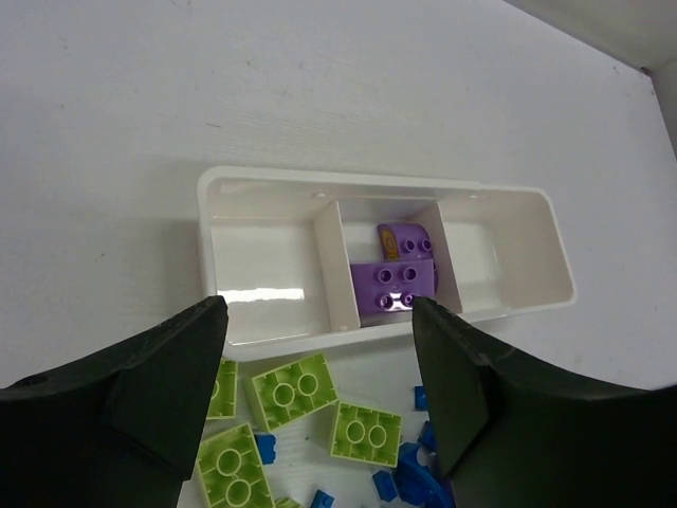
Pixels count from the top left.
1. For the lime-green rectangular plastic brick near [294, 391] and the lime-green lego near [365, 434], which is closer to the gripper's fingertips?
the lime-green rectangular plastic brick
2. Which direction, right or left, would a robot push the white container tray near [282, 233] to get it to the purple lego block near [388, 285]?
right
3. On screen, must the lime-green rectangular plastic brick near [294, 391] move down or up to reach the white container tray near [282, 233]?
up
4. Compared to the lime-green rectangular plastic brick near [294, 391], which way vertically is the purple lego block near [388, 285] in the image, down or up?
up
